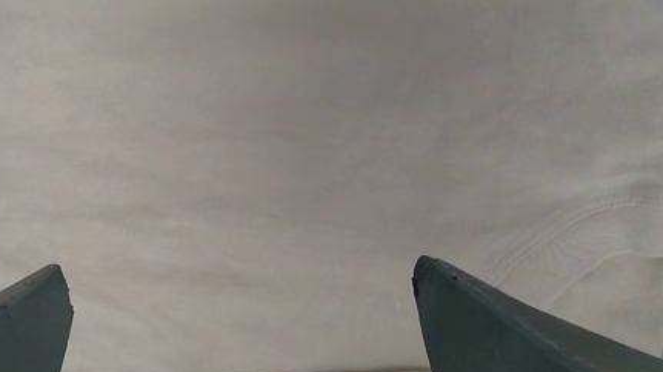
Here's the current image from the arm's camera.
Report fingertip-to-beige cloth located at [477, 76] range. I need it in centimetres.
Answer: 13.6
